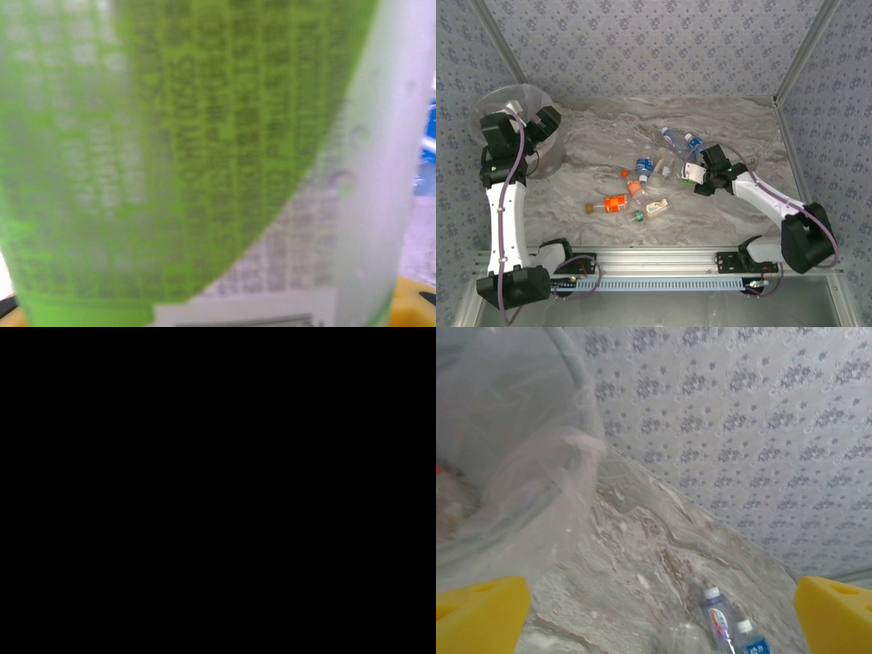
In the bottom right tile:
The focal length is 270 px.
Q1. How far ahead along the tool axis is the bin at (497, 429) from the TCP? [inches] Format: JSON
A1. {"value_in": 8.1}

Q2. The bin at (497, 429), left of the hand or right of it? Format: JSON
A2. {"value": "left"}

